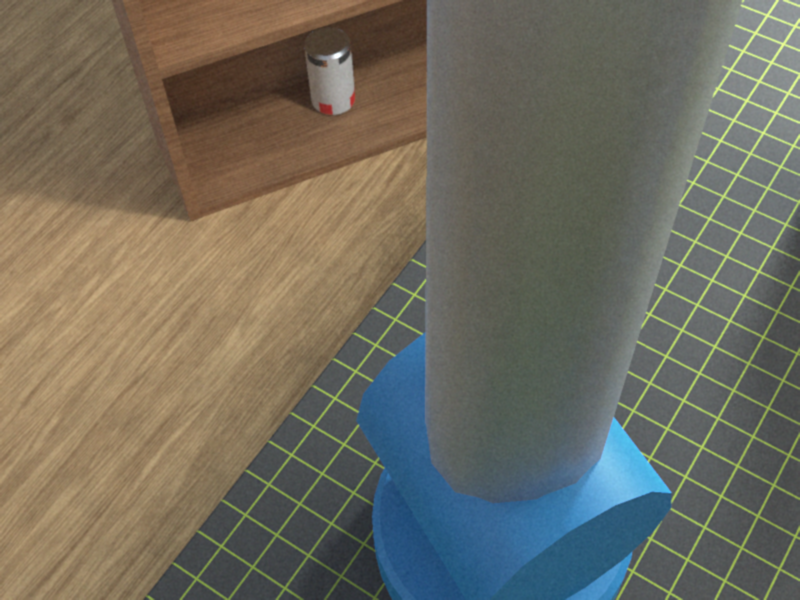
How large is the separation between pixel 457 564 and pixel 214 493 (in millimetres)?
916

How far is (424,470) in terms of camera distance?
0.502 m

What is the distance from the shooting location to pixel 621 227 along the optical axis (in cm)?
31.7

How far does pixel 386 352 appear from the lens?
0.681 metres

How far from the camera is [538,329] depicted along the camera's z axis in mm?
358

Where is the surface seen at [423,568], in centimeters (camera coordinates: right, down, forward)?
(1.2, 13.8, 57.0)

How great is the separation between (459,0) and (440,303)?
0.138 m

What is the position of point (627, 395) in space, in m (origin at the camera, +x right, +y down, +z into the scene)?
(0.135, 0.057, 0.661)

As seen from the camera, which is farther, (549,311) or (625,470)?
(625,470)

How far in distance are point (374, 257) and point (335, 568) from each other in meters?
0.968

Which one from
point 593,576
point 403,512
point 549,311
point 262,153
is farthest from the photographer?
point 262,153

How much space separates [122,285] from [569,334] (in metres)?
1.260

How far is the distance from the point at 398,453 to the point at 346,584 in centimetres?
12.4

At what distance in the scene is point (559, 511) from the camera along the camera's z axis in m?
0.465

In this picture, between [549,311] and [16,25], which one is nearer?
[549,311]

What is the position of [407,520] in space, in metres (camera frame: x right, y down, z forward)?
(0.004, 0.116, 0.585)

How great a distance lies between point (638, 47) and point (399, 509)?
0.377 meters

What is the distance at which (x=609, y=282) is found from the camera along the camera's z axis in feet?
1.117

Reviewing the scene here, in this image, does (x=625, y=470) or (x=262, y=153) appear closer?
(x=625, y=470)

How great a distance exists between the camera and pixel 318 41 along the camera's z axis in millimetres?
1593

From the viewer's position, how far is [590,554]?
0.507 metres

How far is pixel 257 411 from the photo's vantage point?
4.680ft

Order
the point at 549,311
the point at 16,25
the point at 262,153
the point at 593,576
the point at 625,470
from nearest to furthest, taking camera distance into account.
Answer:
the point at 549,311, the point at 625,470, the point at 593,576, the point at 262,153, the point at 16,25
